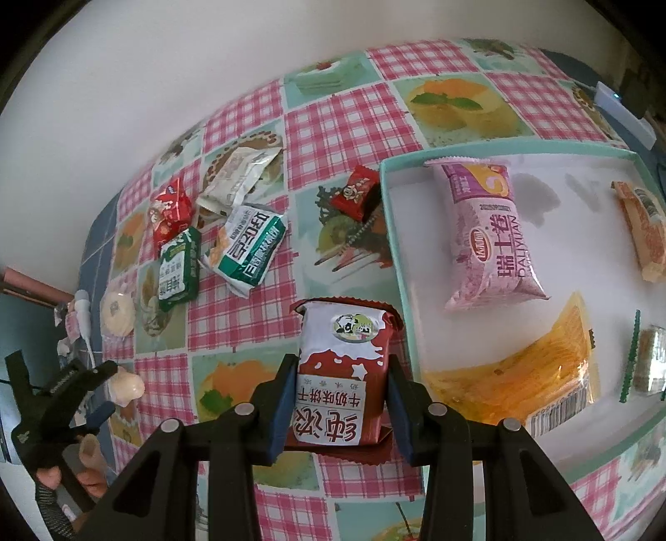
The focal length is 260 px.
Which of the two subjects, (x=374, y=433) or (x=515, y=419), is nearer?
(x=515, y=419)

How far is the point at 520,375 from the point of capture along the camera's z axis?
0.10 m

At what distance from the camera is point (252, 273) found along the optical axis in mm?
182

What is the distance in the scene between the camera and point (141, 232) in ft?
0.96

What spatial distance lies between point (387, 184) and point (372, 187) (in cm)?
1.7

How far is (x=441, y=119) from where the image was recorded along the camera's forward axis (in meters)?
0.18

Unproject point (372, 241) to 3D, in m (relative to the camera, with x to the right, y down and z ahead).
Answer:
(0.025, -0.036, 0.176)

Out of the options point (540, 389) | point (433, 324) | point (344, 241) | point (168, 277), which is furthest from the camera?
point (168, 277)

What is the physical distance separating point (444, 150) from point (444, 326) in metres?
0.12

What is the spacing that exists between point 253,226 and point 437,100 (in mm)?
215

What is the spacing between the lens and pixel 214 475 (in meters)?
0.05

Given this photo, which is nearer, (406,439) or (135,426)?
(406,439)

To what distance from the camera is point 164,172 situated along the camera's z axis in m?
0.29

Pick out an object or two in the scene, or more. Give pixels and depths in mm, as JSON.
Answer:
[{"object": "white tray", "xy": [393, 233], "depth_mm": 146}, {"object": "red-and-white biscuit pack", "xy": [339, 374], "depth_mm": 104}, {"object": "pink roll pack", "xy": [489, 233], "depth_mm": 113}]

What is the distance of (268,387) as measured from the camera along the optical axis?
0.09 meters

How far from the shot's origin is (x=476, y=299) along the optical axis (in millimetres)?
121

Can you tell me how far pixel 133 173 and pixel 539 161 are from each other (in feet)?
2.20

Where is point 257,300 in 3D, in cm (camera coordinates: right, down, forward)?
(-6.2, 0.6, 19.4)
